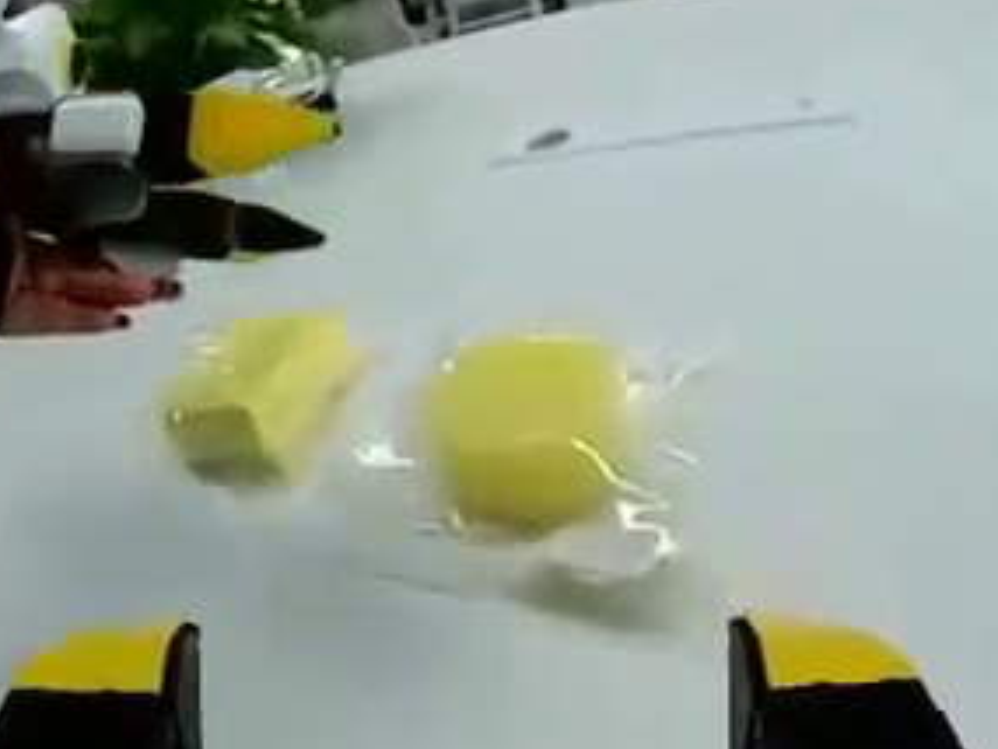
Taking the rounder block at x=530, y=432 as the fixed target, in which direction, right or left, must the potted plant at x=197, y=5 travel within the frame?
Right.
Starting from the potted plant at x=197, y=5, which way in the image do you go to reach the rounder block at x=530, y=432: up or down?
Down.
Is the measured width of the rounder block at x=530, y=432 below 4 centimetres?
No.
